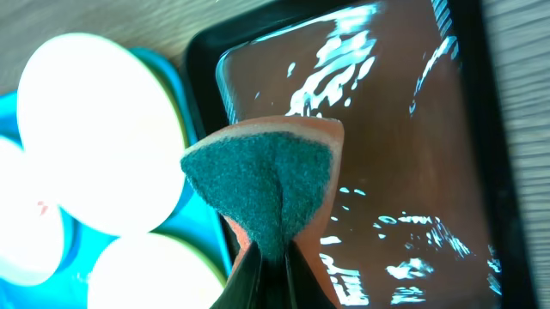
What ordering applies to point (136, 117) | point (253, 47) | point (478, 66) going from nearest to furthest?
point (478, 66) < point (253, 47) < point (136, 117)

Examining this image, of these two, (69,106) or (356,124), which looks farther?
(69,106)

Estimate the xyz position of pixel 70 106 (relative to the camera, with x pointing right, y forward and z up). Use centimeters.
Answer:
(-20.2, 27.5, 4.7)

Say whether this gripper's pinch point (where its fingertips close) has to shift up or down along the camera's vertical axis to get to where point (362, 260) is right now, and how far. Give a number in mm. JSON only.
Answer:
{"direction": "down", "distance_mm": 53}

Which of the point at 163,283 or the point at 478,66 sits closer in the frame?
the point at 478,66

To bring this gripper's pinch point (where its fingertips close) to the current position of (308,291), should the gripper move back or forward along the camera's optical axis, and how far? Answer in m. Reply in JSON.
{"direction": "back", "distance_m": 0.034}

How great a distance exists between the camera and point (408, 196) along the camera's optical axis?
0.21 meters

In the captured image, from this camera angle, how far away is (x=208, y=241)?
270 millimetres

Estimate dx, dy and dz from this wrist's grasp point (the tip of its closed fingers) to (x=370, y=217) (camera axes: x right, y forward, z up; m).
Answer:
(0.078, 0.125, -0.016)

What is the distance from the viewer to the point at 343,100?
0.21 metres

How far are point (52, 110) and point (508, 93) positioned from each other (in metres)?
0.39

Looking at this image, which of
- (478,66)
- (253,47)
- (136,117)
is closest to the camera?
(478,66)

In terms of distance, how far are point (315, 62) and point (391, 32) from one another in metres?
0.06

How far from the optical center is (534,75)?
0.579 feet

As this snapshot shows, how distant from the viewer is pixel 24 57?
0.978ft

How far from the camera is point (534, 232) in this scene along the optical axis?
19.3cm

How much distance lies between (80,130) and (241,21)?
21.0 cm

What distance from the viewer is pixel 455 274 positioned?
0.21 m

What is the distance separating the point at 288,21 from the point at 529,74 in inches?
6.38

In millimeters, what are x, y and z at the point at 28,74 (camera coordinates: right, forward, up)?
(-228, 258, 74)

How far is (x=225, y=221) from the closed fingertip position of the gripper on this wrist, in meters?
0.17

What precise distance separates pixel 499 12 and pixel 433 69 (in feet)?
0.16

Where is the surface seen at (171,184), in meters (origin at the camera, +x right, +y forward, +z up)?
(-0.095, 0.262, -0.029)

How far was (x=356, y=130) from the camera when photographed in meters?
0.21

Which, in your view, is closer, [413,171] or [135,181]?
[413,171]

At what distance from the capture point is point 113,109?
266 millimetres

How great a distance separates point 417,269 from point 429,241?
0.085 feet
